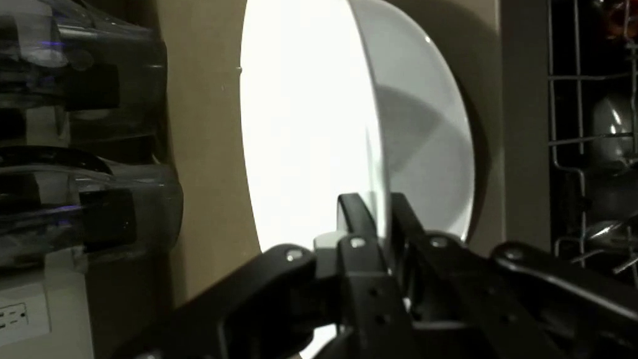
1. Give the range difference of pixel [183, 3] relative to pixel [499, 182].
297 mm.
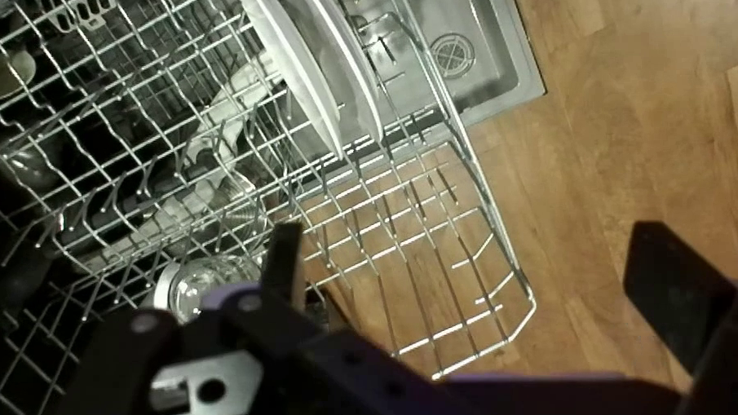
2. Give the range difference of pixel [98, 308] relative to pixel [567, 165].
-629 mm.
